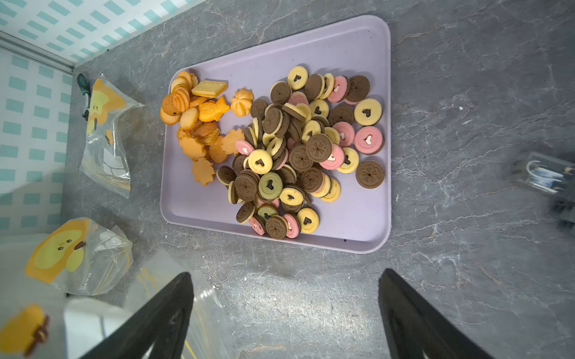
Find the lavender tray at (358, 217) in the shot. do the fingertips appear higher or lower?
lower
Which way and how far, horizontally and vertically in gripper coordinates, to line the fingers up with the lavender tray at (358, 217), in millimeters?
91 millimeters to the right, 67 millimeters down
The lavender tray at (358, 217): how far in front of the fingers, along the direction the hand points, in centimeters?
approx. 13.7 centimeters
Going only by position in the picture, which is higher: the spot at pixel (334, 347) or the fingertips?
the fingertips
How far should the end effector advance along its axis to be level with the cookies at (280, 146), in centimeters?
approx. 17.3 centimeters
